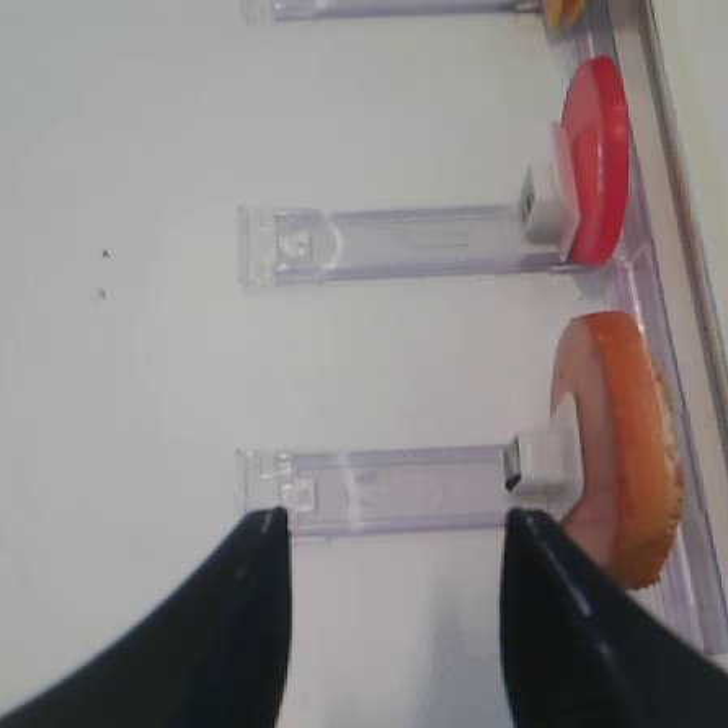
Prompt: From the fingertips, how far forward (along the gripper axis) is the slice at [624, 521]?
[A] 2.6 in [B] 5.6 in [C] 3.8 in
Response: [C]

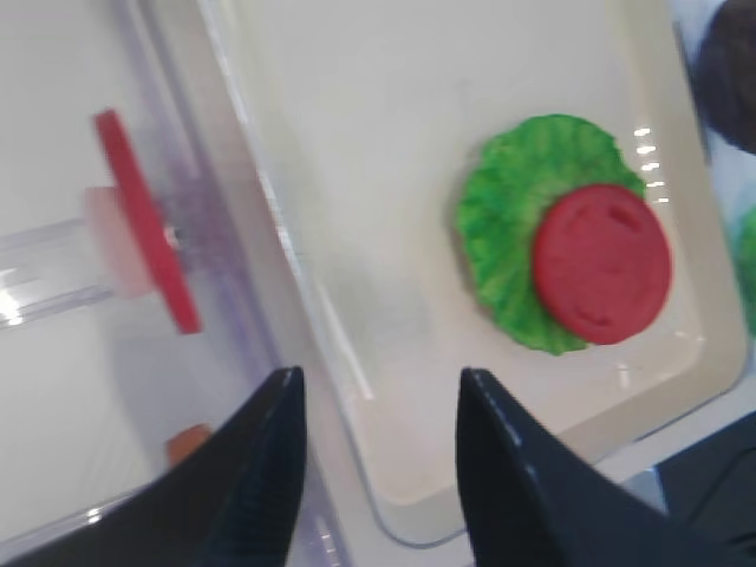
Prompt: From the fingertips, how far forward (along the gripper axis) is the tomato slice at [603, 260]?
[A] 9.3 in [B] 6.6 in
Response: [B]

